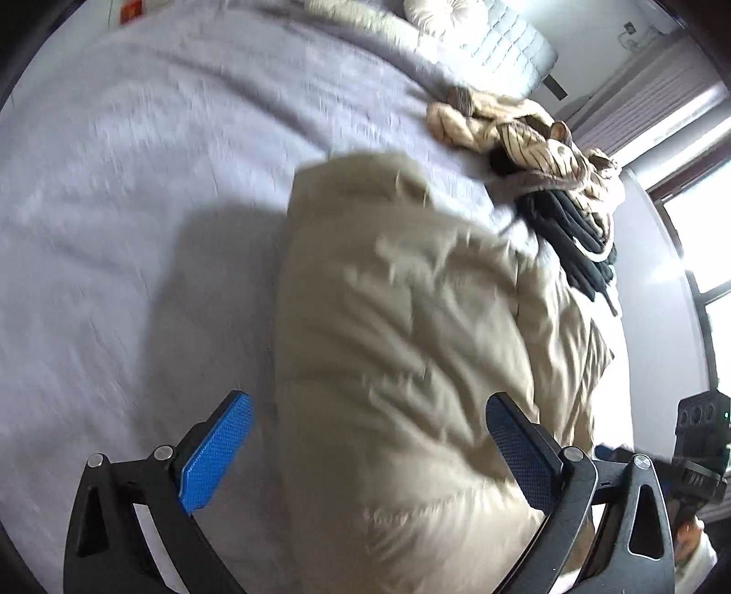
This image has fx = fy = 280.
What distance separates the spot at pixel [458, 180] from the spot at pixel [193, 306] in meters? 0.456
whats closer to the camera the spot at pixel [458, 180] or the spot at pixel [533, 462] spot at pixel [533, 462]
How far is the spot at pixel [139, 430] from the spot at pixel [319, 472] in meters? 0.156
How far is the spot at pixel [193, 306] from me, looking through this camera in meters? 0.211
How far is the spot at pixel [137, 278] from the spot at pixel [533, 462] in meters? 0.296
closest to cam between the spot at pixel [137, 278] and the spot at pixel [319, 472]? spot at pixel [319, 472]
